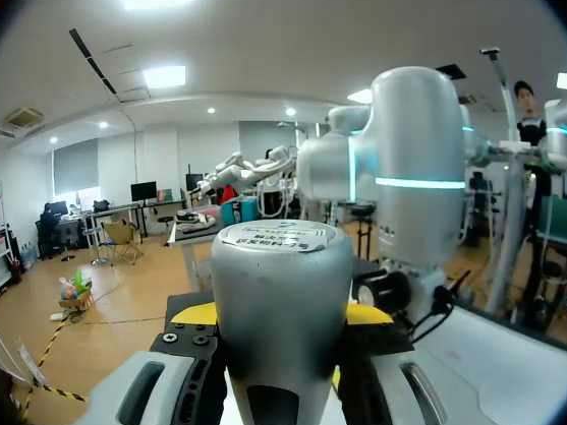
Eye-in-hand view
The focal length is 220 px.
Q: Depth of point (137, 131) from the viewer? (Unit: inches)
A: ~150.7 in
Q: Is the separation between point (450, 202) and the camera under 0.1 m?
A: no
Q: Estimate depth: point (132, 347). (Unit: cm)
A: ~108.0 cm
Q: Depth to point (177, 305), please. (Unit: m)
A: ~0.512 m
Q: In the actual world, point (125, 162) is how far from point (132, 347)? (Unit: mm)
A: ~4209 mm
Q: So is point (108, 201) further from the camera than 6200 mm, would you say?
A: no
